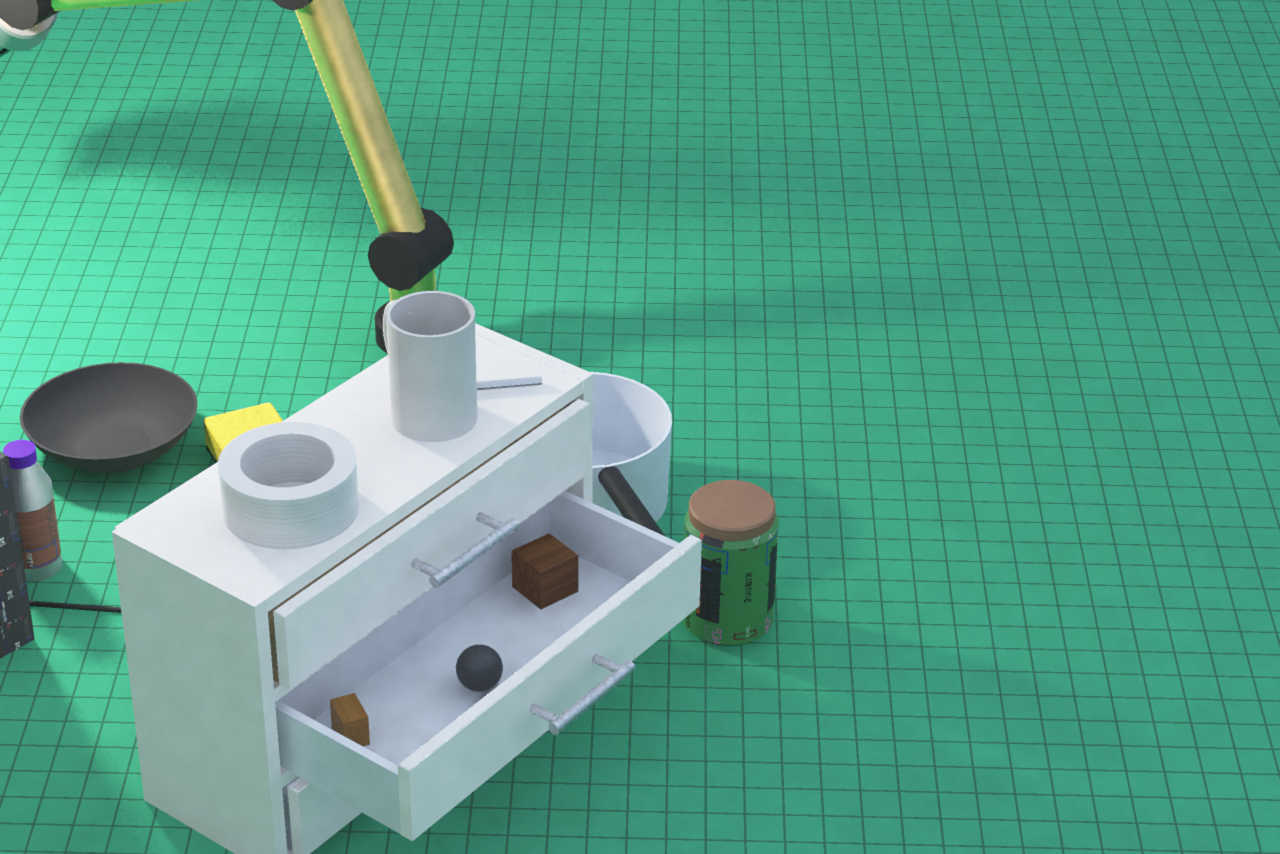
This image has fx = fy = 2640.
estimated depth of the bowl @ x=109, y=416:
2.75 m
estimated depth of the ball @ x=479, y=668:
2.21 m
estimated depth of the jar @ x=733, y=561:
2.40 m
